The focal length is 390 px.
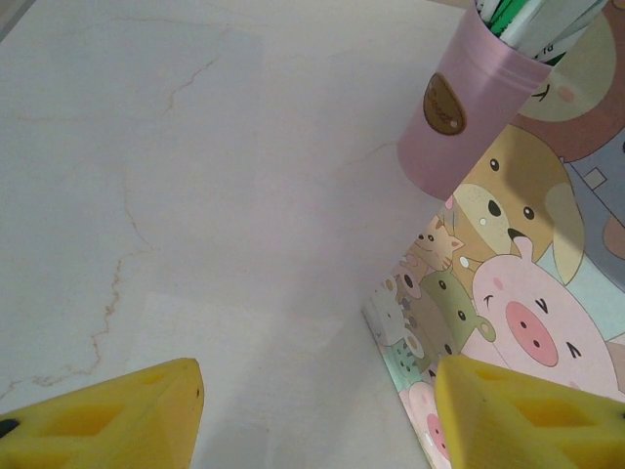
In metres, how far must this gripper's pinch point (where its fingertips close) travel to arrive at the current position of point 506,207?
0.10

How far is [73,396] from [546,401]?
0.289ft

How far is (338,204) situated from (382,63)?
21.9 cm

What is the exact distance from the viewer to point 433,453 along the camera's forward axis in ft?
0.82

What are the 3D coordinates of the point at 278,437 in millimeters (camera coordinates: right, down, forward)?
(-23, 137, 257)

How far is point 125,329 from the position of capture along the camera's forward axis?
27.4cm

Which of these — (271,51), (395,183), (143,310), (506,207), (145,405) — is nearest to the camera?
(145,405)

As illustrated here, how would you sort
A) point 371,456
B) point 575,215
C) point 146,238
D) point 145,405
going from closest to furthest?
point 145,405 → point 575,215 → point 371,456 → point 146,238

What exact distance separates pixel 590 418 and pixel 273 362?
237 millimetres

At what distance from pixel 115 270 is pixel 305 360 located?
0.16m

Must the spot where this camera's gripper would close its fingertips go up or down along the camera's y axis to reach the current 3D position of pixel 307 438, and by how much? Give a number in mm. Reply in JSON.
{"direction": "down", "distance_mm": 104}

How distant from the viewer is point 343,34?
477mm

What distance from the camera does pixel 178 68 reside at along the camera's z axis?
40.5 cm

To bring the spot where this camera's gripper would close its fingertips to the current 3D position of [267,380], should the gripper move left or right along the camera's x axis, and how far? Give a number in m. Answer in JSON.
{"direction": "left", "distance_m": 0.034}

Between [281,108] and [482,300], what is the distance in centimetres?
30.1

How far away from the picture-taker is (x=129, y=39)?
0.41 metres

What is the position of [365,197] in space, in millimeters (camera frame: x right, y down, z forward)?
(50, -34, 362)

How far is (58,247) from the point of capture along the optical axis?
294 mm

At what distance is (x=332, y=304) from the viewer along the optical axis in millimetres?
307

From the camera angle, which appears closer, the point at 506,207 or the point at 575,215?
the point at 575,215

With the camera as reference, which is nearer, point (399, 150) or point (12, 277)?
point (12, 277)

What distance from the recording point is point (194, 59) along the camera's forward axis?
16.36 inches

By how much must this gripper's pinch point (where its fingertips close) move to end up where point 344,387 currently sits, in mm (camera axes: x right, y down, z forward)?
(21, 77, 185)

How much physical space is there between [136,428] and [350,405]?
23.6 centimetres

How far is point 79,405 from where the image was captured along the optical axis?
0.07 metres

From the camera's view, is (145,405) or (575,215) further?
(575,215)

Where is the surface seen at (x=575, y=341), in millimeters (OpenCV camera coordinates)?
(90, 37, 131)
